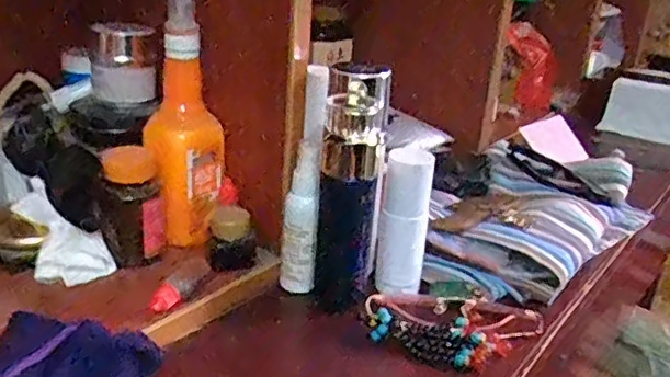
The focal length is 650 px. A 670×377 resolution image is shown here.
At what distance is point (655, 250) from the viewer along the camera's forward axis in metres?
1.40

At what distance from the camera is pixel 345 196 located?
0.48 metres

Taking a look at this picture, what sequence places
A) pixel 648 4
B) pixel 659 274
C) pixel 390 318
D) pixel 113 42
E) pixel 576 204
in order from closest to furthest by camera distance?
pixel 390 318 < pixel 113 42 < pixel 576 204 < pixel 648 4 < pixel 659 274

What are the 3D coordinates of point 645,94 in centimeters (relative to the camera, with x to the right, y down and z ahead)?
(49.1, -14.8, 100.9)

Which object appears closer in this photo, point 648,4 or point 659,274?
point 648,4

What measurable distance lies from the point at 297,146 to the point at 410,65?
36.2 centimetres

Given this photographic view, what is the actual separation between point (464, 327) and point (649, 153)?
1.919ft

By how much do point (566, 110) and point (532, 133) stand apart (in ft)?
0.94

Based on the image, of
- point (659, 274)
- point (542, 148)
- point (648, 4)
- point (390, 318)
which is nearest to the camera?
point (390, 318)

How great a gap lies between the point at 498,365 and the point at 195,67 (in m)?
0.32

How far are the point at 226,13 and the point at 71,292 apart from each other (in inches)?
9.56

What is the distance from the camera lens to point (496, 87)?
798 millimetres

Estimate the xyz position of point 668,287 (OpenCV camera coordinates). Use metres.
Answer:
(0.762, 0.227, 1.460)

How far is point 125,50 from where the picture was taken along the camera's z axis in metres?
0.54

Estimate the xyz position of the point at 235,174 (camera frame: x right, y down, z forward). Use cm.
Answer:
(-8.3, -1.2, 54.3)

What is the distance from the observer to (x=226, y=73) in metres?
0.52

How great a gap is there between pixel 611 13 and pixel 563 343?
0.65 meters

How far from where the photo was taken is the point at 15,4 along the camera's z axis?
54.0 cm

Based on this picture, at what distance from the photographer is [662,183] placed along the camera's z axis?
92.0 centimetres

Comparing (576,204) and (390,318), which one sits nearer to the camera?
(390,318)

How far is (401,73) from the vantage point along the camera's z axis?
0.83 meters

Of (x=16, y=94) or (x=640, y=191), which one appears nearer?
(x=16, y=94)

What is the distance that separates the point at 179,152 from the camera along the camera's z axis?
518 millimetres
